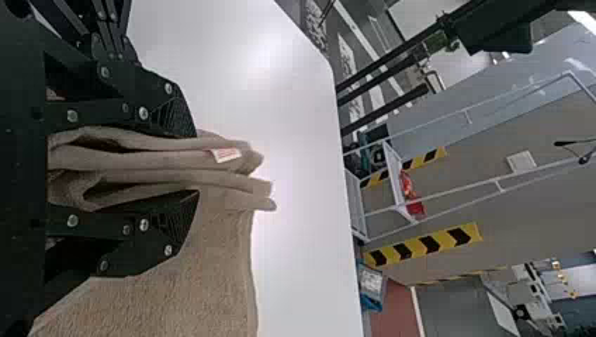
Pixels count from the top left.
**Question:** Give the depth of point [387, 132] relative to the camera.
a: 4.33 m b: 2.66 m c: 7.03 m d: 1.64 m
**Answer:** b: 2.66 m

**Question:** Give the depth of point [435, 132] relative to the camera.
a: 2.31 m b: 0.61 m c: 1.19 m d: 0.31 m
**Answer:** a: 2.31 m

**Question:** Give the depth of point [534, 82] relative to the camera.
a: 3.23 m b: 5.15 m c: 2.03 m
**Answer:** c: 2.03 m

**Question:** Give the depth of point [364, 250] relative to the camera.
a: 4.46 m b: 1.13 m c: 8.87 m d: 2.24 m
**Answer:** d: 2.24 m

